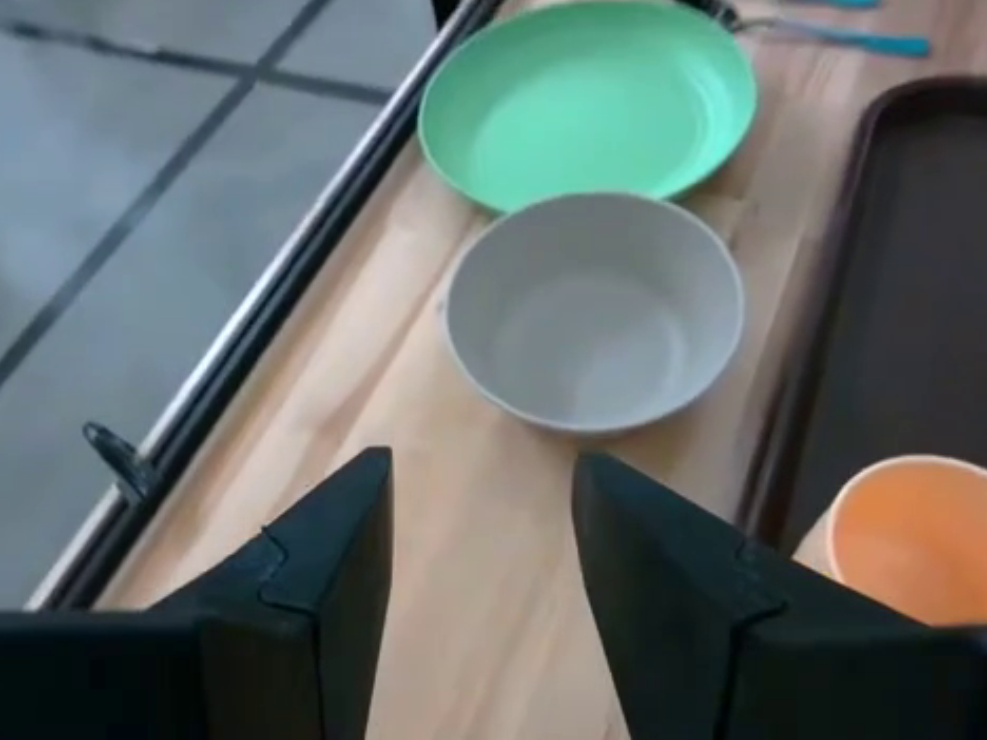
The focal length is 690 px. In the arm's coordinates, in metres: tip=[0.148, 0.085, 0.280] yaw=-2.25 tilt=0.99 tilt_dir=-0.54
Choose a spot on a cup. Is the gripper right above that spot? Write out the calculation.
Cup: at (935, 536)
Going straight down, the gripper lands at: (574, 735)
Offset right in the picture ~ 0.178 m
Offset up in the picture ~ 0.071 m
Picture right, in the arm's axes = (cos(yaw), sin(yaw)) = (cos(-2.25), sin(-2.25)) = (-0.628, -0.778)
Picture up, in the arm's axes = (-sin(yaw), cos(yaw)) = (0.778, -0.628)
Move = offset right * picture right + offset up * picture up = 0.178 * (-0.628, -0.778) + 0.071 * (0.778, -0.628) = (-0.057, -0.183) m
New position = tip + move = (0.148, 0.085) + (-0.057, -0.183) = (0.091, -0.098) m
Length of the move = sqrt((-0.057)**2 + (-0.183)**2) = 0.192 m
Lined up (within 0.02 m)? 0.192 >= 0.02, so no
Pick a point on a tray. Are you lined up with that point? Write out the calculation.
Tray: at (943, 367)
Going straight down, the gripper lands at: (574, 735)
Offset right in the picture ~ 0.237 m
Offset up in the picture ~ 0.181 m
Picture right, in the arm's axes = (cos(yaw), sin(yaw)) = (cos(-2.25), sin(-2.25)) = (-0.628, -0.778)
Picture up, in the arm's axes = (-sin(yaw), cos(yaw)) = (0.778, -0.628)
Move = offset right * picture right + offset up * picture up = 0.237 * (-0.628, -0.778) + 0.181 * (0.778, -0.628) = (-0.008, -0.298) m
New position = tip + move = (0.148, 0.085) + (-0.008, -0.298) = (0.140, -0.213) m
Length of the move = sqrt((-0.008)**2 + (-0.298)**2) = 0.298 m
Lined up (within 0.02 m)? 0.298 >= 0.02, so no
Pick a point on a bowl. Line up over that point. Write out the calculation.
Bowl: at (597, 289)
Going straight down, the gripper lands at: (574, 735)
Offset right in the picture ~ 0.050 m
Offset up in the picture ~ 0.266 m
Picture right, in the arm's axes = (cos(yaw), sin(yaw)) = (cos(-2.25), sin(-2.25)) = (-0.628, -0.778)
Picture up, in the arm's axes = (-sin(yaw), cos(yaw)) = (0.778, -0.628)
Move = offset right * picture right + offset up * picture up = 0.050 * (-0.628, -0.778) + 0.266 * (0.778, -0.628) = (0.176, -0.206) m
New position = tip + move = (0.148, 0.085) + (0.176, -0.206) = (0.324, -0.121) m
Length of the move = sqrt(0.176**2 + (-0.206)**2) = 0.271 m
Lined up before the move (within 0.02 m)? 0.271 >= 0.02, so no
